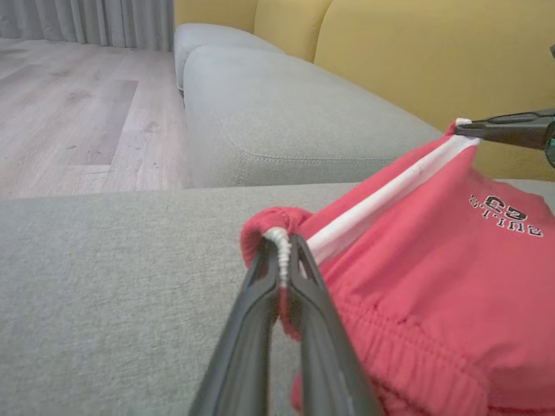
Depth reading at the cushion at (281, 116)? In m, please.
In this image, the depth of the cushion at (281, 116) is roughly 0.512 m.
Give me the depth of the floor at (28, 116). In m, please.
The camera sees the floor at (28, 116) at a depth of 1.180 m.
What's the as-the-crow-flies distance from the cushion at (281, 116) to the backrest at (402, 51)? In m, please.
The distance of the cushion at (281, 116) from the backrest at (402, 51) is about 0.587 m.
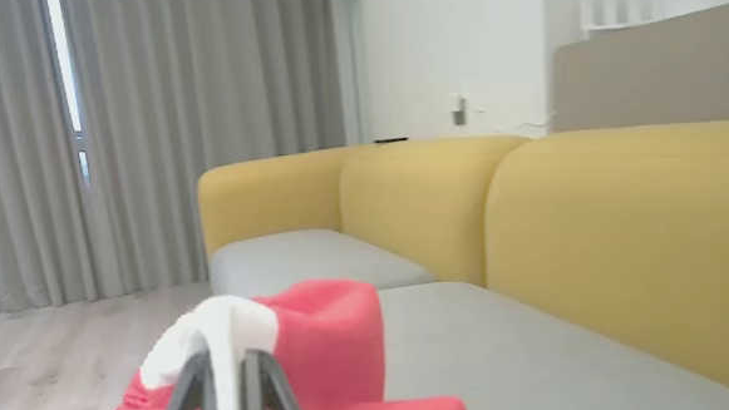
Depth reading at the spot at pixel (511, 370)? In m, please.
In this image, the depth of the spot at pixel (511, 370) is roughly 0.953 m.
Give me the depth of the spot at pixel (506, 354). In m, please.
The camera sees the spot at pixel (506, 354) at a depth of 1.031 m.
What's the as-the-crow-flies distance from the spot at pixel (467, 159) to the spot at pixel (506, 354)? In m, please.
The distance of the spot at pixel (467, 159) from the spot at pixel (506, 354) is about 0.791 m.
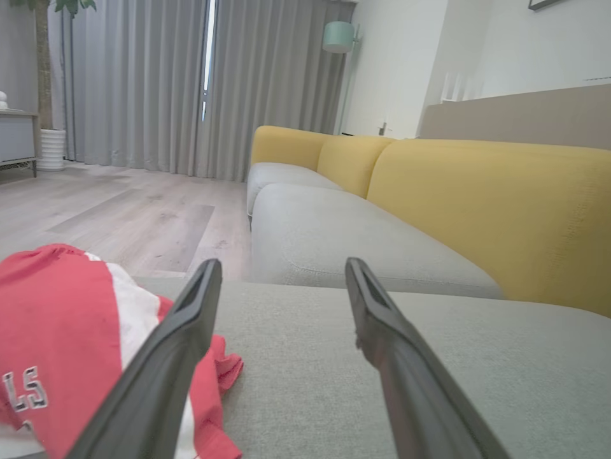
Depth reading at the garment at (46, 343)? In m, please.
In this image, the depth of the garment at (46, 343) is roughly 0.168 m.
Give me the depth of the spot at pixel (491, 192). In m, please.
The camera sees the spot at pixel (491, 192) at a depth of 0.905 m.
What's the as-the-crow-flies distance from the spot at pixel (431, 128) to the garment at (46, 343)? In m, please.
The distance of the spot at pixel (431, 128) from the garment at (46, 343) is about 1.934 m.
